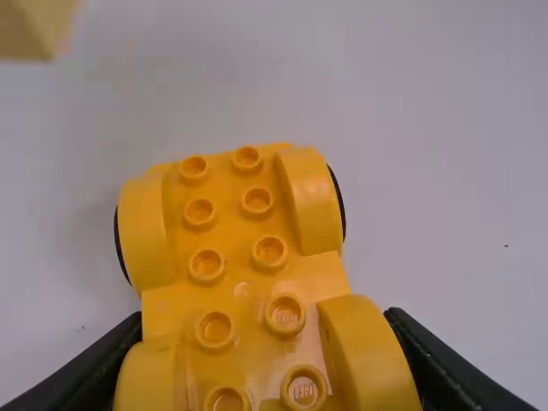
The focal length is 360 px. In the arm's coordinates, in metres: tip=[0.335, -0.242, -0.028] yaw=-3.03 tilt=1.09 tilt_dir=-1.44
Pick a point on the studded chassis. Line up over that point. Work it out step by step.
Studded chassis: pixel (234, 267)
Going straight down, the gripper lands at: (267, 330)
Error right in the picture ≈ -0.008 m
Error up in the picture ≈ 0.010 m
Picture right, in the arm's axes = (cos(yaw), sin(yaw)) = (cos(-3.03), sin(-3.03)) = (-0.994, -0.111)
Picture up, in the arm's axes = (-sin(yaw), cos(yaw)) = (0.111, -0.994)
Move = error right × picture right + error up × picture up = -0.008 × (-0.994, -0.111) + 0.010 × (0.111, -0.994) = (0.009, -0.009) m
New position = tip + move = (0.335, -0.242) + (0.009, -0.009) = (0.344, -0.251) m
Length of the move = √(0.009² + (-0.009)²) = 0.013 m
Already lined up (within 0.02 m)? 0.013 < 0.02, so yes
